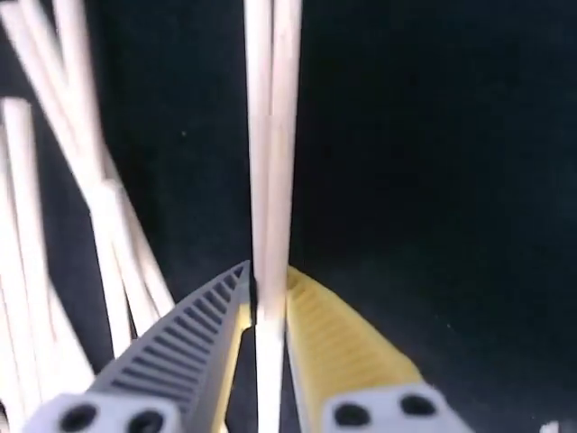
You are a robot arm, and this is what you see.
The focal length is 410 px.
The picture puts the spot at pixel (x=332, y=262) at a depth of 133 millimeters.
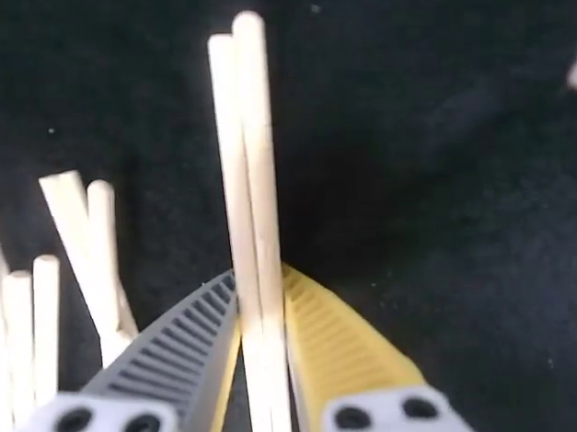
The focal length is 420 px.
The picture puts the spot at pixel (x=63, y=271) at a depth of 127 millimeters.
